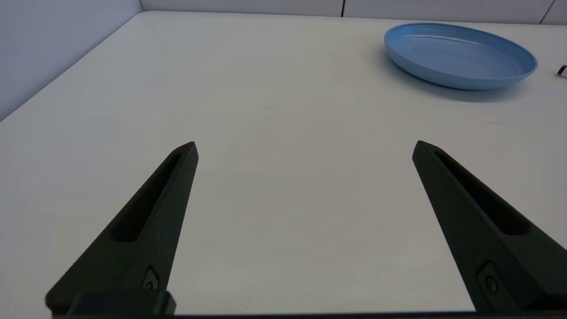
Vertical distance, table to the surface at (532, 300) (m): 0.112
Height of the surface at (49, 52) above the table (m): 0.026
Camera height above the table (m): 0.174
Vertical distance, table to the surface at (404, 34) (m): 0.018
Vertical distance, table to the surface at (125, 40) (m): 0.000
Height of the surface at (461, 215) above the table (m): 0.105
